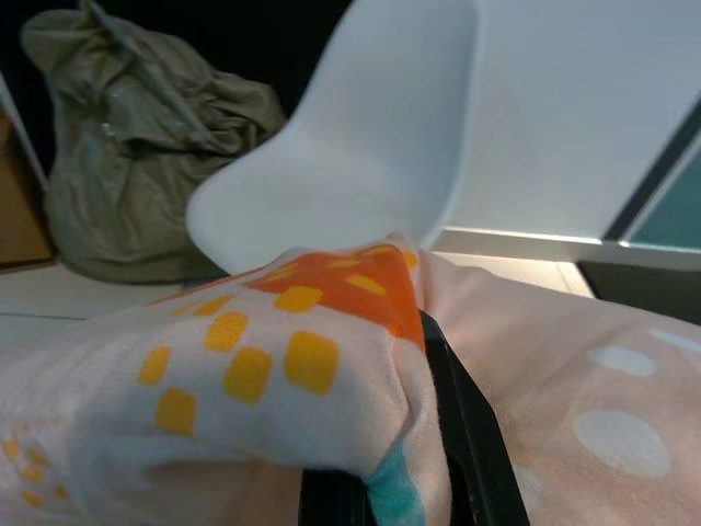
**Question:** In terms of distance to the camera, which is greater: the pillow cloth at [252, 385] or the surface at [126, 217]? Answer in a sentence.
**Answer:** Of the pillow cloth at [252, 385] and the surface at [126, 217], the one farther from the camera is the surface at [126, 217].

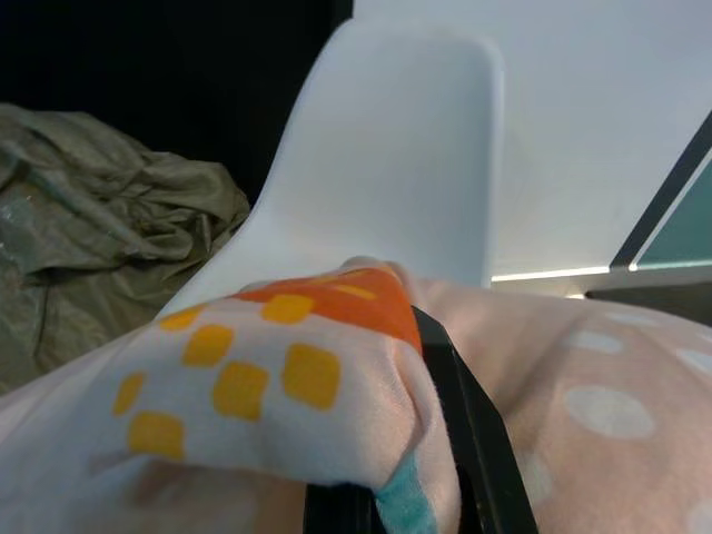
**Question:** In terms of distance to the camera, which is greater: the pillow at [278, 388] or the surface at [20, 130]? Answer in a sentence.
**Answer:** Of the pillow at [278, 388] and the surface at [20, 130], the one farther from the camera is the surface at [20, 130].

